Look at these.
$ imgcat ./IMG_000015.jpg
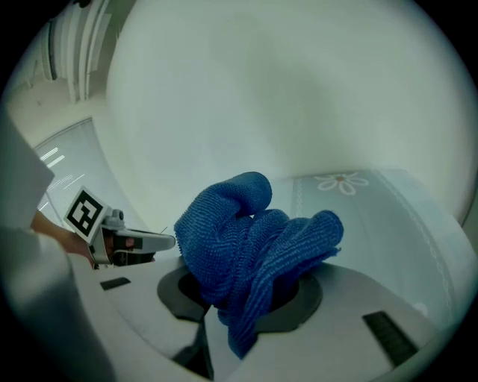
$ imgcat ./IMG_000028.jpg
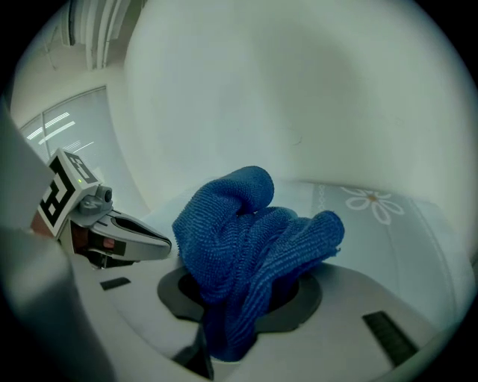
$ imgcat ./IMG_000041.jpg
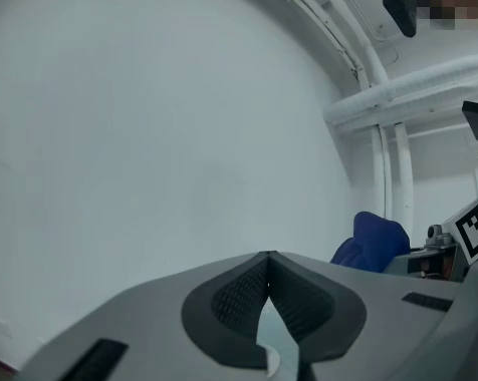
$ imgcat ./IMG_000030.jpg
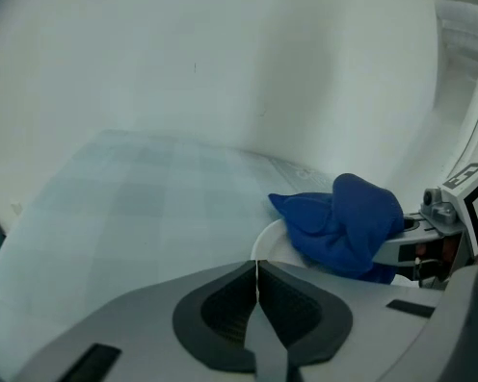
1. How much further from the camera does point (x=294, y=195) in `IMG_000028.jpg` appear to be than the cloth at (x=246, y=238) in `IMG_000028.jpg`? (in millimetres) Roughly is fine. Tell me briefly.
190 mm.
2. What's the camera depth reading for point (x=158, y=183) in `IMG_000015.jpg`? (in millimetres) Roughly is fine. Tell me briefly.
Approximately 738 mm.
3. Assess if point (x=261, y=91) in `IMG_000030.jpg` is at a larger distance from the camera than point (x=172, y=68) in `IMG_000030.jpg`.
yes
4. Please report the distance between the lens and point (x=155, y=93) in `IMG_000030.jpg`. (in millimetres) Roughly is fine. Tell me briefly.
About 252 mm.
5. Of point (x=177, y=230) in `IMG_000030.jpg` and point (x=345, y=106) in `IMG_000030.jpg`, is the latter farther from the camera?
yes
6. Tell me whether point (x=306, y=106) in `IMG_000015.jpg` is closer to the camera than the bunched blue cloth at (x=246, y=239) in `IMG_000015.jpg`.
no
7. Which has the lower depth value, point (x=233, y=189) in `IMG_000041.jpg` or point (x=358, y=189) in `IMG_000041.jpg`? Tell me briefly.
Should be point (x=233, y=189) in `IMG_000041.jpg`.
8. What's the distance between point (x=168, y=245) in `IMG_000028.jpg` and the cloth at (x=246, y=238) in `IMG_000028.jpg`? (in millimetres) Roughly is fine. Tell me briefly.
About 130 mm apart.
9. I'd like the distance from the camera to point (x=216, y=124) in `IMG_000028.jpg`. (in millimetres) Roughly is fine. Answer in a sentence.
Point (x=216, y=124) in `IMG_000028.jpg` sits about 368 mm away.
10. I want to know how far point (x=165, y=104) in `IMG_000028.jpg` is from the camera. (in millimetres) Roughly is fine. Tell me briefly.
Around 447 mm.
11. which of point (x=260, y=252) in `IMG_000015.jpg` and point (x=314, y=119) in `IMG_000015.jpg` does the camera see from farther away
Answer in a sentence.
The farther one is point (x=314, y=119) in `IMG_000015.jpg`.
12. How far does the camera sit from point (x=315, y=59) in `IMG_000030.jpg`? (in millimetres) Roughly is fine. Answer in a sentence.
I'd estimate 256 mm.
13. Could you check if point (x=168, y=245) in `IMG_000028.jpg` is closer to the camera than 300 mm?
yes
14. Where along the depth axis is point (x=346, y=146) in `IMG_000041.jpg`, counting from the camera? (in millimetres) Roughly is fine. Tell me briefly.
Estimated at 1124 mm.
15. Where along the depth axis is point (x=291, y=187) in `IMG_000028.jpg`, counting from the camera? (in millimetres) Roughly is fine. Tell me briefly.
Roughly 290 mm.
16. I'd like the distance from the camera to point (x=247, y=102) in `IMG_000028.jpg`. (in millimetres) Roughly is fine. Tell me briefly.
272 mm.
